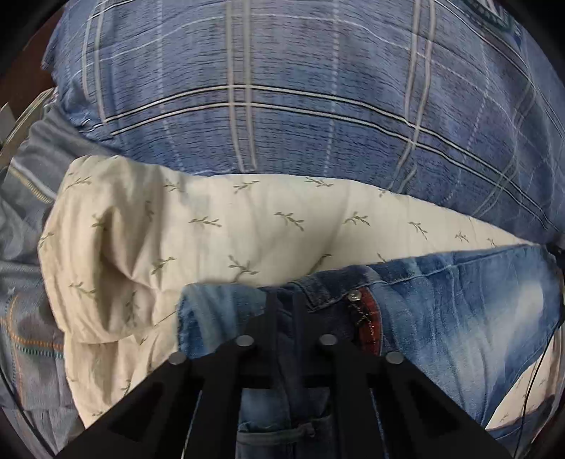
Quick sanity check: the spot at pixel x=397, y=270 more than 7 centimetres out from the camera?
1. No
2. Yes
2.
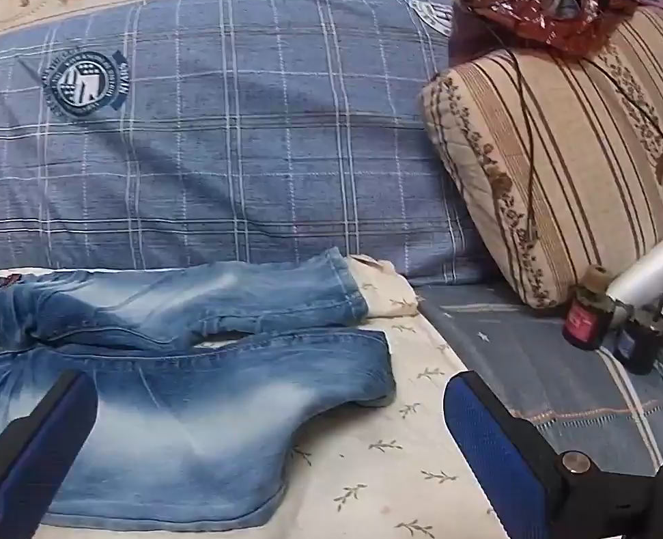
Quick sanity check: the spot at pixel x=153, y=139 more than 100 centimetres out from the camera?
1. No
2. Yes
1.
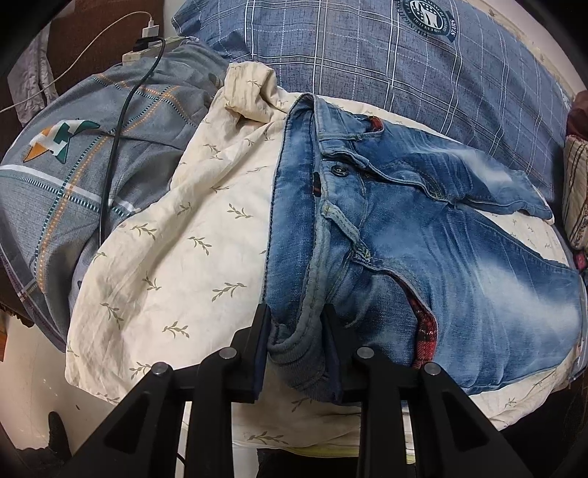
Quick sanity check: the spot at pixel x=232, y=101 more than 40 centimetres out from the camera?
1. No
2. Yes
1.
